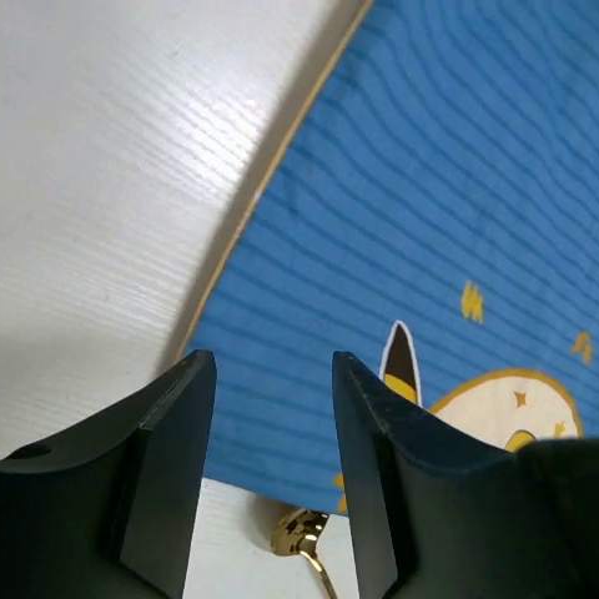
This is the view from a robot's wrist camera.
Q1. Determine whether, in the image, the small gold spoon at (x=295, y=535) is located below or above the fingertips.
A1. Below

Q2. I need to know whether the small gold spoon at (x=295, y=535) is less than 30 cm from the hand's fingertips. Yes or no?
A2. Yes

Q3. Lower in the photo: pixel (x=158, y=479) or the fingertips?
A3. Pixel (x=158, y=479)

